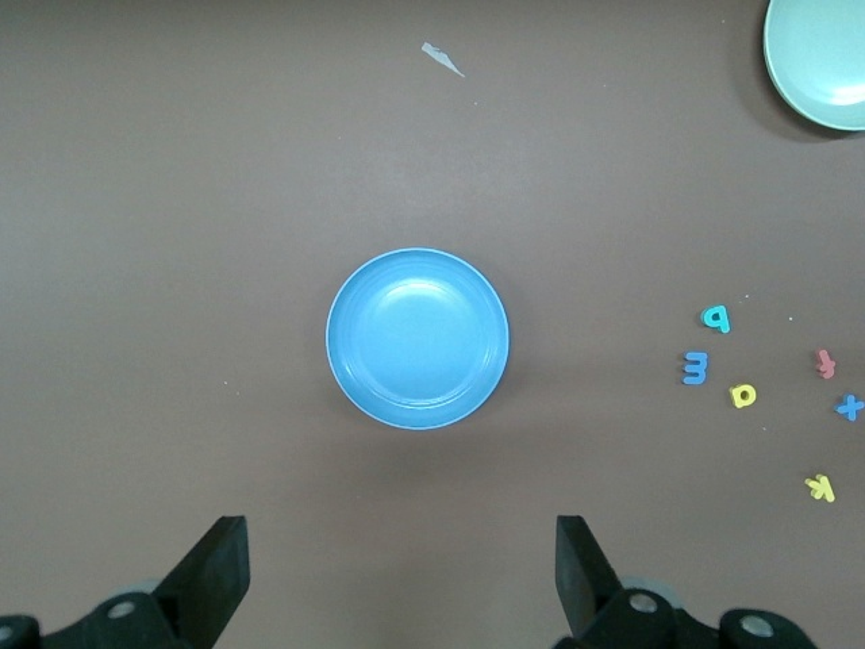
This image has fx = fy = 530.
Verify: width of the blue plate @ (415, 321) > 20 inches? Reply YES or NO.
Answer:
NO
